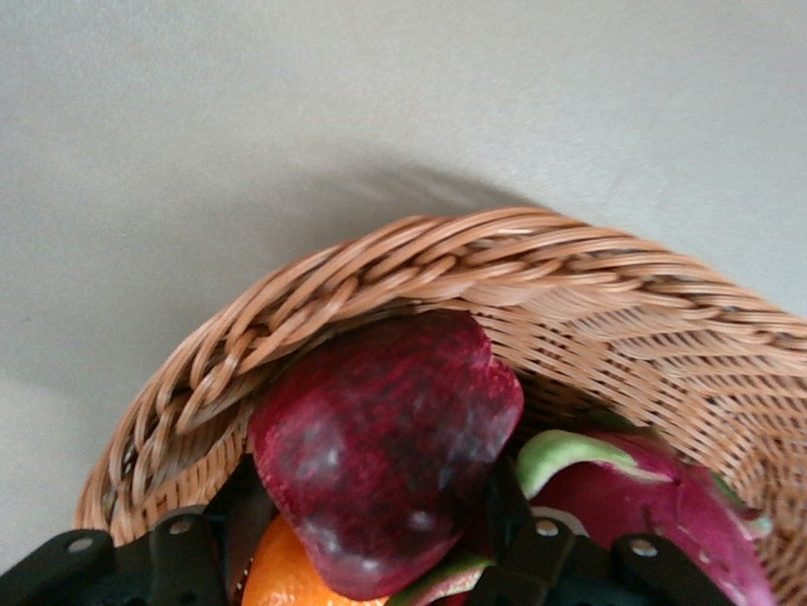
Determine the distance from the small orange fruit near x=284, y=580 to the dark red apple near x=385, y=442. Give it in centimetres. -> about 7.3 cm
